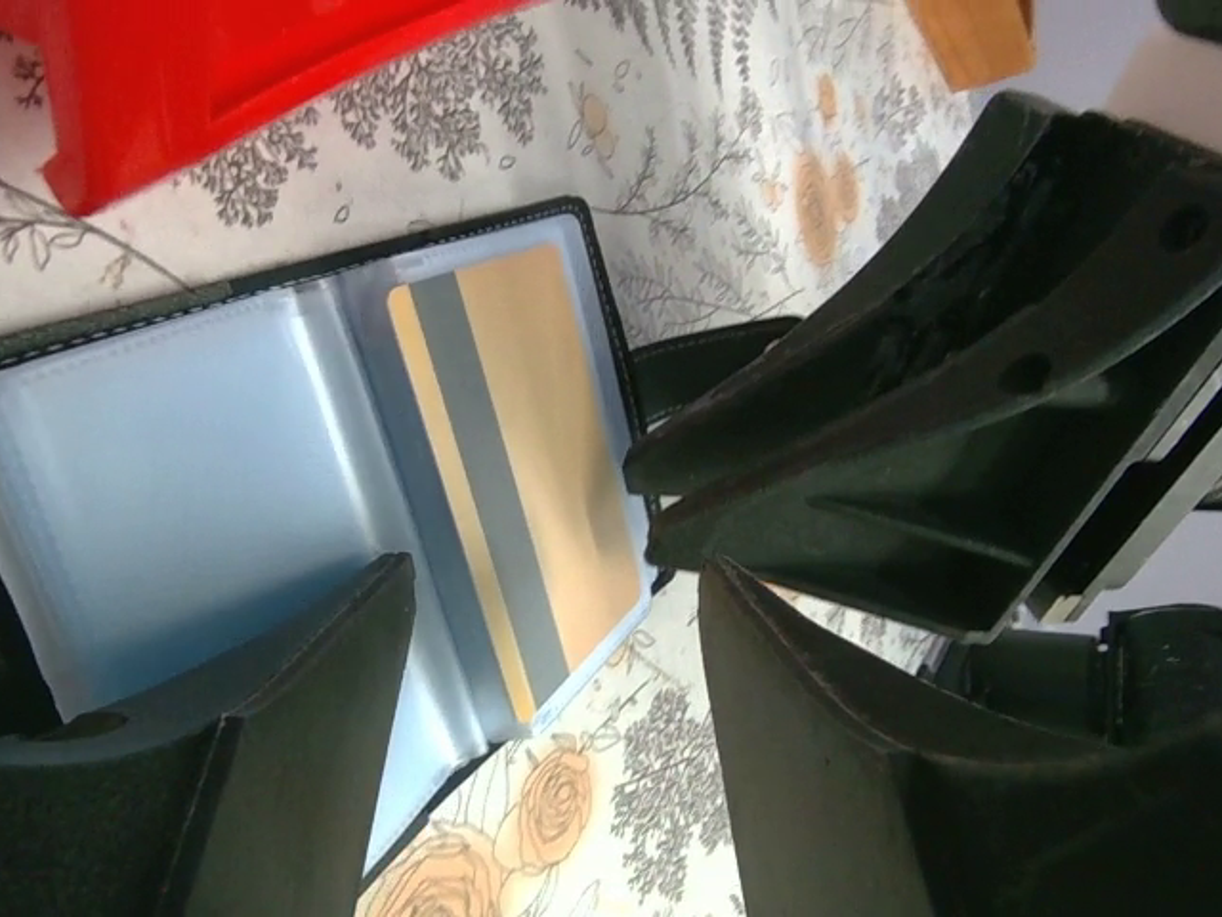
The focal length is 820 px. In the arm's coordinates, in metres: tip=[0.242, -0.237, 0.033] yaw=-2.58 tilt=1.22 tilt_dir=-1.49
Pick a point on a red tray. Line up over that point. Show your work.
Red tray: pixel (172, 75)
Where the gripper would land: (503, 569)
Offset right in the image ~ -0.080 m
Offset up in the image ~ 0.051 m
Image right, in the arm's axes = (cos(yaw), sin(yaw)) = (cos(-2.58), sin(-2.58)) = (-0.846, -0.533)
Image up, in the arm's axes = (-sin(yaw), cos(yaw)) = (0.533, -0.846)
Move = offset right * image right + offset up * image up = -0.080 * (-0.846, -0.533) + 0.051 * (0.533, -0.846) = (0.095, -0.001) m
Target = tip + move = (0.242, -0.237) + (0.095, -0.001) = (0.337, -0.238) m
Length of the move = sqrt(0.095**2 + (-0.001)**2) = 0.095 m
Lined up before moving (within 0.02 m)? 0.095 >= 0.02, so no
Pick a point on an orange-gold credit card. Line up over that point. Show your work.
Orange-gold credit card: pixel (487, 325)
Where the gripper would land: (503, 569)
Offset right in the image ~ -0.005 m
Offset up in the image ~ 0.046 m
Image right, in the arm's axes = (cos(yaw), sin(yaw)) = (cos(-2.58), sin(-2.58)) = (-0.846, -0.533)
Image up, in the arm's axes = (-sin(yaw), cos(yaw)) = (0.533, -0.846)
Move = offset right * image right + offset up * image up = -0.005 * (-0.846, -0.533) + 0.046 * (0.533, -0.846) = (0.029, -0.036) m
Target = tip + move = (0.242, -0.237) + (0.029, -0.036) = (0.271, -0.273) m
Length of the move = sqrt(0.029**2 + (-0.036)**2) = 0.046 m
Lined up before moving (within 0.02 m)? 0.046 >= 0.02, so no
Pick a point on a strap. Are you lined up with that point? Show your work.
Strap: pixel (684, 363)
Where the gripper would land: (503, 569)
Offset right in the image ~ 0.066 m
Offset up in the image ~ 0.053 m
Image right, in the arm's axes = (cos(yaw), sin(yaw)) = (cos(-2.58), sin(-2.58)) = (-0.846, -0.533)
Image up, in the arm's axes = (-sin(yaw), cos(yaw)) = (0.533, -0.846)
Move = offset right * image right + offset up * image up = 0.066 * (-0.846, -0.533) + 0.053 * (0.533, -0.846) = (-0.028, -0.080) m
Target = tip + move = (0.242, -0.237) + (-0.028, -0.080) = (0.214, -0.317) m
Length of the move = sqrt((-0.028)**2 + (-0.080)**2) = 0.085 m
Lined up (within 0.02 m)? 0.085 >= 0.02, so no
